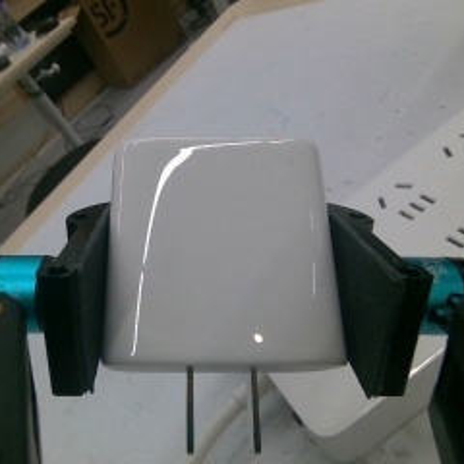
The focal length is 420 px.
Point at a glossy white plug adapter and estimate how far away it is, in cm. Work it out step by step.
Position in the image: (221, 285)
Endpoints: (109, 255), (331, 255)
Span in the image = 331 - 109 = 222 px
True span ≈ 4.3 cm
Distance = focal length × true span / span in the image = 420 × 4.3 / 222 = 8.1 cm
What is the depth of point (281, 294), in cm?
7.7
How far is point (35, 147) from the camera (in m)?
2.229
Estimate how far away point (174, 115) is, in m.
0.445
